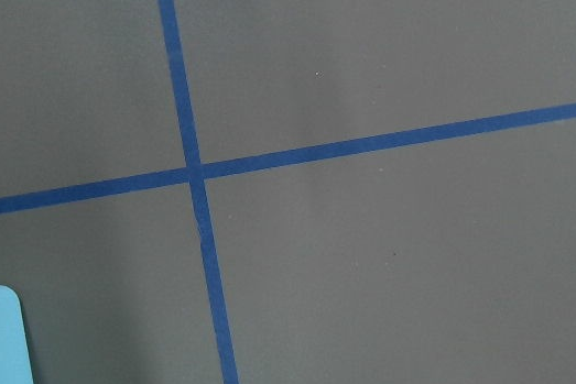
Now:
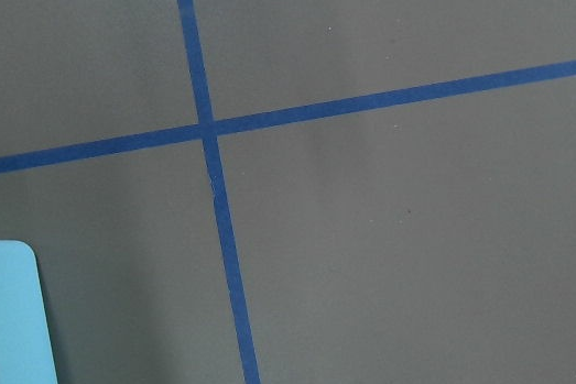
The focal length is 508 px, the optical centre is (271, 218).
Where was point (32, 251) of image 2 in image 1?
[15, 294]
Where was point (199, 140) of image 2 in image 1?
[187, 183]
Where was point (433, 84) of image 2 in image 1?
[418, 129]
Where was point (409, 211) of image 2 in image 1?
[394, 254]
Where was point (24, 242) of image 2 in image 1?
[7, 286]
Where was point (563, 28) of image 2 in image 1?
[543, 75]
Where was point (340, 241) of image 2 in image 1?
[327, 284]
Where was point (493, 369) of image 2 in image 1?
out of view
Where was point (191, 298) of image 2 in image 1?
[177, 342]
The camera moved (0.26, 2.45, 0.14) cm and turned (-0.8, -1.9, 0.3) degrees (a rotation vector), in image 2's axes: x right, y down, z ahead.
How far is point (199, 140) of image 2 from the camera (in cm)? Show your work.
In image 1: (187, 183)
Lens distortion: small
Without the rotation = (187, 183) rotated by (0.8, 1.9, -0.3) degrees = (204, 176)
Parallax in y = 176 - 140 = 36 px
Pixels from centre = 176 - 218 = -42 px
Depth = (focal length * move down - pixels from centre * move ahead) / parallax = (508 * 2.45 - (-42) * 0.14) / 36 = (1244.6 - (-5.88)) / 36 = 1250.48 / 36 = 34.7 cm
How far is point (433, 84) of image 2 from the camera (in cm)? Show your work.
In image 1: (418, 129)
Lens distortion: small
Without the rotation = (418, 129) rotated by (0.8, 1.9, -0.3) degrees = (436, 120)
Parallax in y = 120 - 84 = 36 px
Pixels from centre = 120 - 218 = -98 px
Depth = (focal length * move down - pixels from centre * move ahead) / parallax = (508 * 2.45 - (-98) * 0.14) / 36 = (1244.6 - (-13.72)) / 36 = 1258.32 / 36 = 35.0 cm
